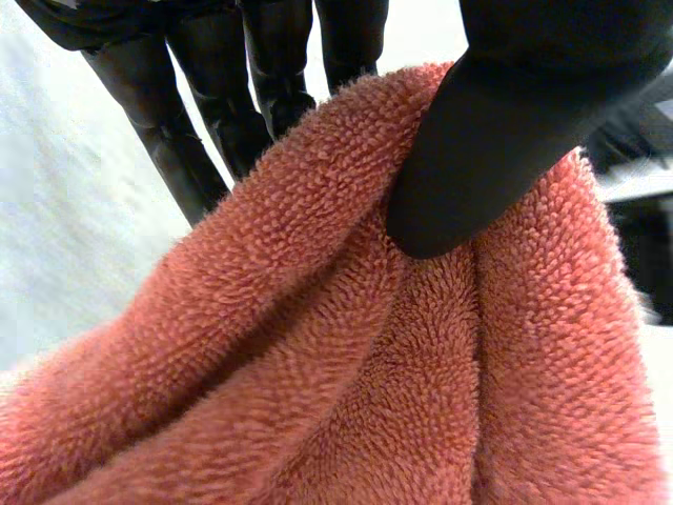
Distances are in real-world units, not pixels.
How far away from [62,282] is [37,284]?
27mm

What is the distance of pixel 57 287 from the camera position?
20.94 inches

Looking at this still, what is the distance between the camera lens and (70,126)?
55.0 centimetres

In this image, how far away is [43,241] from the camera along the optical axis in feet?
1.72

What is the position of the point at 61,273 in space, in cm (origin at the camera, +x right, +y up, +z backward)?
(-36.1, -2.2, -53.5)

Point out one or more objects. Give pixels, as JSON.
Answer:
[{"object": "orange towel", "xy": [369, 369]}]

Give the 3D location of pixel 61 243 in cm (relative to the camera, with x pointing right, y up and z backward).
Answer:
(-36.2, 1.6, -53.7)

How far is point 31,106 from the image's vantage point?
52.4 cm

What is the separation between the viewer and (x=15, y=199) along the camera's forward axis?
1.673 ft

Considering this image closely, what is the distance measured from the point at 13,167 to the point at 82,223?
99mm

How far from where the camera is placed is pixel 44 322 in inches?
20.51

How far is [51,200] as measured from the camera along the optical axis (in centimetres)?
53.2

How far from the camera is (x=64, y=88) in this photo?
1.801 ft

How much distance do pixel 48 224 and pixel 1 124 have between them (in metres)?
0.13
